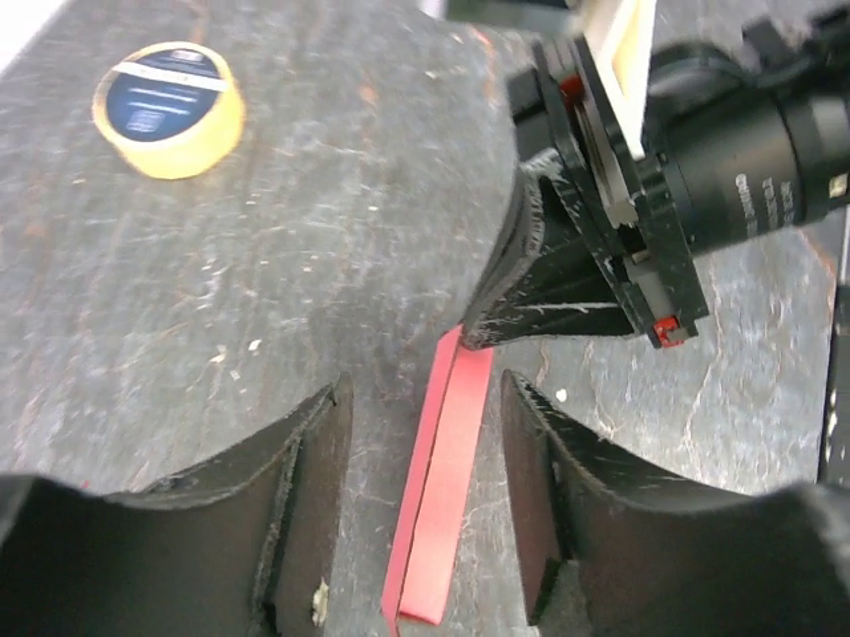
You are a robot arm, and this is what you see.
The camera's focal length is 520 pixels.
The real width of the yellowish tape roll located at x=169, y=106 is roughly 107 millimeters.
